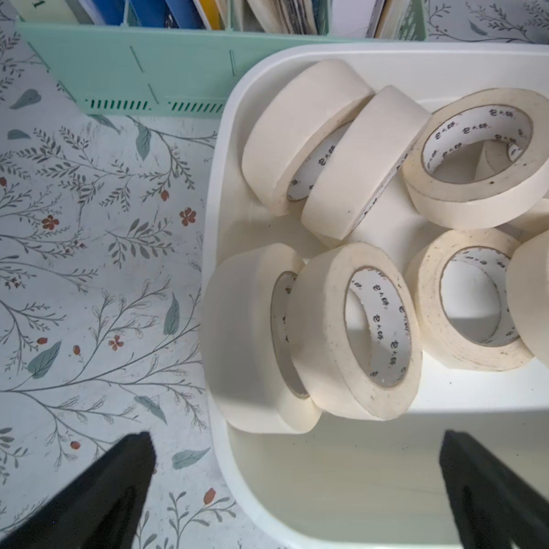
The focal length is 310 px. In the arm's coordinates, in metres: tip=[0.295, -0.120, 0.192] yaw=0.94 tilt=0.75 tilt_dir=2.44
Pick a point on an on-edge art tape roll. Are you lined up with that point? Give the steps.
On-edge art tape roll: at (261, 395)
Where the gripper would land if lowered straight down: (284, 412)
Error right in the picture ≈ -0.012 m
Error up in the picture ≈ 0.010 m
Picture right, in the arm's axes = (cos(yaw), sin(yaw)) = (cos(0.94), sin(0.94)) = (0.590, 0.808)
Picture up, in the arm's axes = (-sin(yaw), cos(yaw)) = (-0.808, 0.590)
Move = error right × picture right + error up × picture up = -0.012 × (0.590, 0.808) + 0.010 × (-0.808, 0.590) = (-0.015, -0.004) m
Target = tip + move = (0.295, -0.120) + (-0.015, -0.004) = (0.280, -0.124) m
Distance to move = √((-0.015)² + (-0.004)²) = 0.016 m
Lined up (within 0.02 m)? 0.016 < 0.02, so yes
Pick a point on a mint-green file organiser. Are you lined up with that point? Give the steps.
Mint-green file organiser: at (145, 71)
Where the gripper would land if lowered straight down: (284, 412)
Error right in the picture ≈ -0.121 m
Error up in the picture ≈ 0.256 m
Picture right, in the arm's axes = (cos(yaw), sin(yaw)) = (cos(0.94), sin(0.94)) = (0.590, 0.808)
Picture up, in the arm's axes = (-sin(yaw), cos(yaw)) = (-0.808, 0.590)
Move = error right × picture right + error up × picture up = -0.121 × (0.590, 0.808) + 0.256 × (-0.808, 0.590) = (-0.278, 0.053) m
Target = tip + move = (0.295, -0.120) + (-0.278, 0.053) = (0.017, -0.067) m
Distance to move = √((-0.278)² + 0.053²) = 0.283 m
Lined up (within 0.02 m)? 0.283 ≥ 0.02, so no
